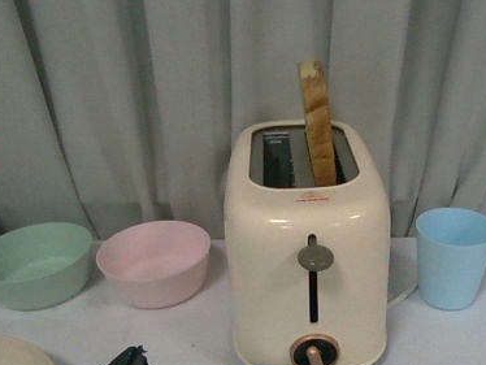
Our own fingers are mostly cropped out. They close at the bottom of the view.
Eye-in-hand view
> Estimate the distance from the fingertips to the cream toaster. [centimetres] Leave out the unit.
25.9
